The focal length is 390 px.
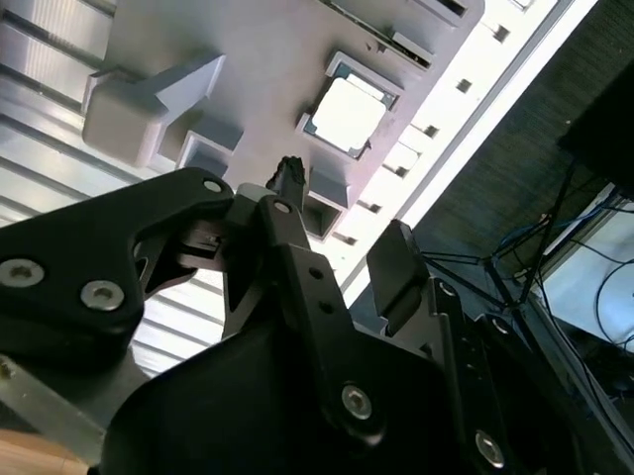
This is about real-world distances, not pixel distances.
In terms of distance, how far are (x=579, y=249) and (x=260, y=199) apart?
1.354m

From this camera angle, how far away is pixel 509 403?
9.7 centimetres

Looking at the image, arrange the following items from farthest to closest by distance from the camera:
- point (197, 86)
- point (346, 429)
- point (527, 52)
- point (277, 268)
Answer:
point (527, 52), point (197, 86), point (277, 268), point (346, 429)

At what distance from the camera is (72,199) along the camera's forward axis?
34.8 centimetres

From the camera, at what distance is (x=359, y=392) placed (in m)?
0.068

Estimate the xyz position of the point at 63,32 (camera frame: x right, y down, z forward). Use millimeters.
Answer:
(-180, -145, 277)

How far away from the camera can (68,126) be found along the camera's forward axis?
314 millimetres

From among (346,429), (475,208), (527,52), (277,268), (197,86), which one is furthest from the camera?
(475,208)

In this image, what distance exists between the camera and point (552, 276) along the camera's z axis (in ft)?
4.098

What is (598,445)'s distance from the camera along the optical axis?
8.6 centimetres

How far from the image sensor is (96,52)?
28.3 centimetres

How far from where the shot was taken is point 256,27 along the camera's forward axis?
0.876ft

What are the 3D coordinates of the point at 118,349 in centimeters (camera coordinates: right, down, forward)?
(-3.4, 2.0, 6.7)

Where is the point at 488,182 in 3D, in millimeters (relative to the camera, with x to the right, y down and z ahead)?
(545, -164, 1231)

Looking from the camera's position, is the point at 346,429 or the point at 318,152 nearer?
the point at 346,429

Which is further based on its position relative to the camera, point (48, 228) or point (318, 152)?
point (318, 152)

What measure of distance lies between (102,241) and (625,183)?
44.99 inches

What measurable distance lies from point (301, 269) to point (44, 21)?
307 mm

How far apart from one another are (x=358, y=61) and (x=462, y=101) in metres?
0.086

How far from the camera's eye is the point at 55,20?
273mm

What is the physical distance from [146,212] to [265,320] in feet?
0.122

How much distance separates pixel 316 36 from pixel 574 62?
42.34 inches
